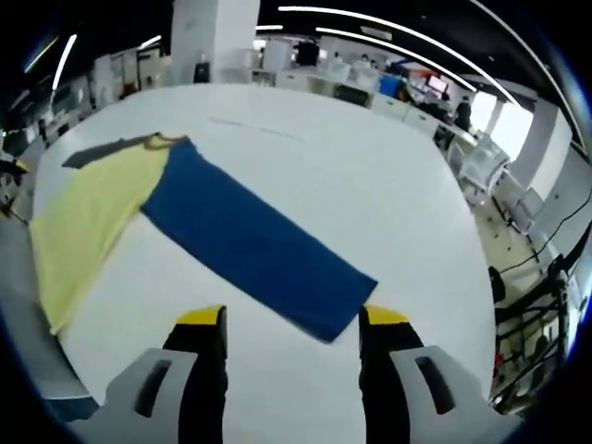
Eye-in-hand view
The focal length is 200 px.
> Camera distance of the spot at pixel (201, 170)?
about 29.2cm
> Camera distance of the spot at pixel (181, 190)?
about 25.6cm
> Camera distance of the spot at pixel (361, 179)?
about 33.0cm
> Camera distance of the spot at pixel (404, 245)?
about 23.6cm
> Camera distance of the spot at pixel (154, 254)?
about 18.2cm
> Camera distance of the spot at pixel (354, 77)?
about 170.1cm
